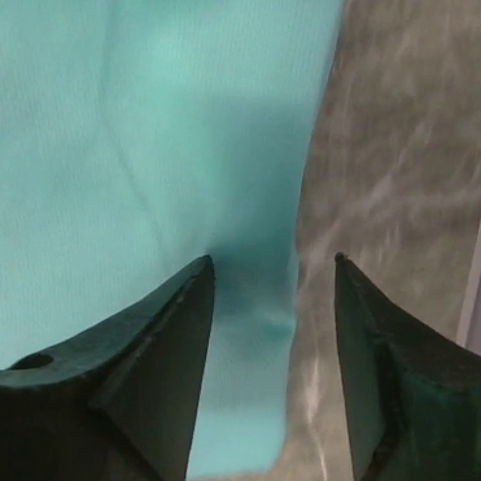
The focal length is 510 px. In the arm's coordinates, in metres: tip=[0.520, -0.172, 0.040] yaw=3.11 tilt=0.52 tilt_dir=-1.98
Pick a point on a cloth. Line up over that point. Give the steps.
Cloth: pixel (96, 69)
Where the gripper would land: (268, 257)
Gap right in the image ≈ -0.043 m
Gap up in the image ≈ 0.058 m
Image right, in the arm's axes = (cos(yaw), sin(yaw)) = (cos(3.11), sin(3.11)) = (-1.000, 0.032)
Image up, in the arm's axes = (-sin(yaw), cos(yaw)) = (-0.032, -1.000)
Move = gap right × image right + gap up × image up = -0.043 × (-1.000, 0.032) + 0.058 × (-0.032, -1.000) = (0.041, -0.059) m
New position = tip + move = (0.520, -0.172) + (0.041, -0.059) = (0.561, -0.231) m
Distance to move = √(0.041² + (-0.059)²) = 0.072 m
Lined up to begin with (within 0.02 m)? 0.072 ≥ 0.02, so no
